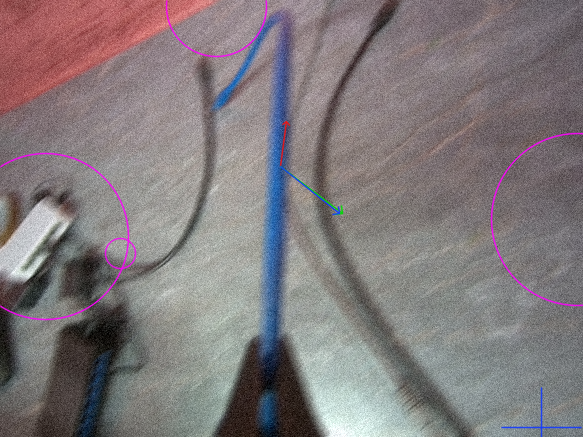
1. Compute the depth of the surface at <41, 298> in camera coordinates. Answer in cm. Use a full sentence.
The depth at the surface at <41, 298> is 34.5 centimeters.
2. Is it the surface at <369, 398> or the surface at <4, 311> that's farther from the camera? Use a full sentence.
From the camera's viewpoint, the farther of the surface at <369, 398> and the surface at <4, 311> is the surface at <4, 311>.
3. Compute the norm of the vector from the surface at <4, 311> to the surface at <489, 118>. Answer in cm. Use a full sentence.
Measured point to point, the surface at <4, 311> and the surface at <489, 118> are 69.4 centimeters apart.
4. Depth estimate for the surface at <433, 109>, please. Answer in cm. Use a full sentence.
Measured from the camera, the surface at <433, 109> is 24.4 centimeters away.
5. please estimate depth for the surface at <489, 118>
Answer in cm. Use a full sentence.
Relative to the camera, the surface at <489, 118> sits at a depth of 23.0 centimeters.
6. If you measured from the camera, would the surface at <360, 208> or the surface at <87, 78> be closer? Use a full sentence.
Looking at the surface at <360, 208> and the surface at <87, 78>, the camera sits closer to the surface at <360, 208>.
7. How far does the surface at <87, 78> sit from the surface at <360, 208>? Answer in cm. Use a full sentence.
The estimated distance from the surface at <87, 78> to the surface at <360, 208> is 54.0 centimeters.
